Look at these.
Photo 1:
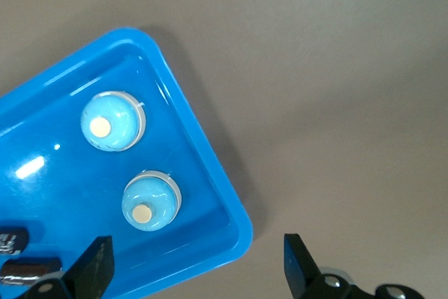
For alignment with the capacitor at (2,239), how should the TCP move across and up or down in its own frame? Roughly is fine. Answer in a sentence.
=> Jog 24 cm to the left and 8 cm down.
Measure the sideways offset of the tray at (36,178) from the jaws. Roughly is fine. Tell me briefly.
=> Just about 20 cm to the left.
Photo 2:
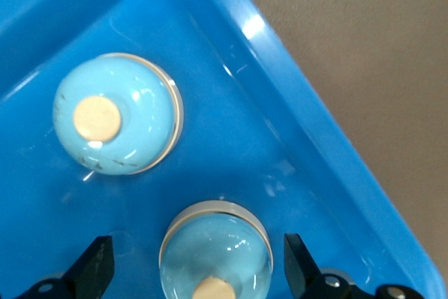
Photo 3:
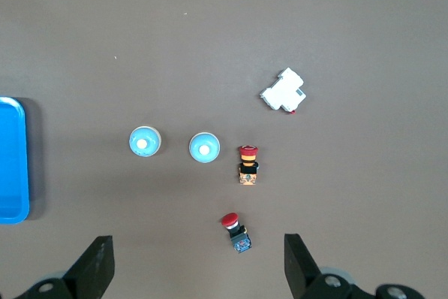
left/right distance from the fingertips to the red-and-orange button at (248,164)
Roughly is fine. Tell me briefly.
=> Approximately 8 cm to the right.
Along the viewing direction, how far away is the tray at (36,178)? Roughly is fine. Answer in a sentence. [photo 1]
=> It's about 34 cm away.
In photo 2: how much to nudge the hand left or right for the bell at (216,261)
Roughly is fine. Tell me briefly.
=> Roughly 1 cm to the right.
